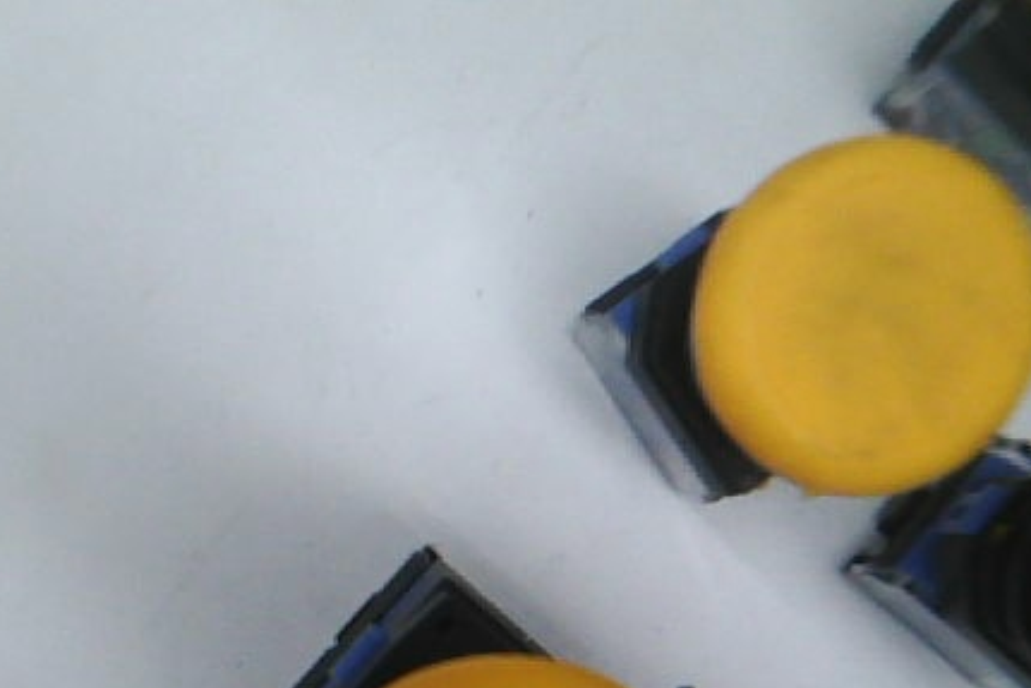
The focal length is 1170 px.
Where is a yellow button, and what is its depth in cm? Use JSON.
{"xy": [869, 291], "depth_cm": 12.2}
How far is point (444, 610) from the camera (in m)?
0.16
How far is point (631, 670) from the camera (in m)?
0.20
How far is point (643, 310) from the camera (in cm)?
16.6
